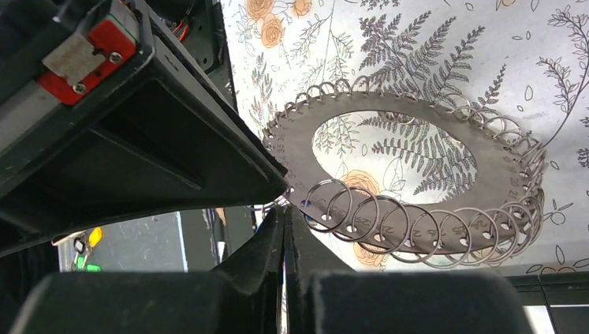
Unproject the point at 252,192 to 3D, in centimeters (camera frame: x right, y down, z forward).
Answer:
(-1.7, 1.0, 13.6)

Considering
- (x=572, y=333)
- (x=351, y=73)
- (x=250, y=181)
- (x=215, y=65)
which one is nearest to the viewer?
(x=250, y=181)

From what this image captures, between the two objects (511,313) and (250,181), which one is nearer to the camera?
(511,313)

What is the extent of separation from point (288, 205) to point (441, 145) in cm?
13.9

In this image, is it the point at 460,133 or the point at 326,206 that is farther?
the point at 460,133

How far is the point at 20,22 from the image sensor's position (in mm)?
62

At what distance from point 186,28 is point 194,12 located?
0.79 inches

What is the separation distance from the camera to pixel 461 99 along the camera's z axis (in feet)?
0.73

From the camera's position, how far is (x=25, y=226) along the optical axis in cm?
9.5

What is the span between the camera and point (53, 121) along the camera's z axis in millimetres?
71

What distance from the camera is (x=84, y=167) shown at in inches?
3.97

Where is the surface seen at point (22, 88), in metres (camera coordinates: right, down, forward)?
(-0.053, -0.015, 0.065)

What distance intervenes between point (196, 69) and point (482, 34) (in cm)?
18.8

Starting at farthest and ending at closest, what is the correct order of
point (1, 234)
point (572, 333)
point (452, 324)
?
1. point (572, 333)
2. point (1, 234)
3. point (452, 324)

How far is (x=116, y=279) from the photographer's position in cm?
3.3

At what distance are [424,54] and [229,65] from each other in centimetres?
20.5

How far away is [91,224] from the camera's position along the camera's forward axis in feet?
0.35

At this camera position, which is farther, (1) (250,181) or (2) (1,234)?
(1) (250,181)

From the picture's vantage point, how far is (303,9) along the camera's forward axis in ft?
0.99

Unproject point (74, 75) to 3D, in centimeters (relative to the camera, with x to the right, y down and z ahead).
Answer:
(-4.4, -1.8, 6.7)

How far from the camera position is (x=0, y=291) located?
2.495ft

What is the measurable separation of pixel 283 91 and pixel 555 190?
21.6 centimetres

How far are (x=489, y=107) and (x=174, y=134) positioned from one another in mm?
193
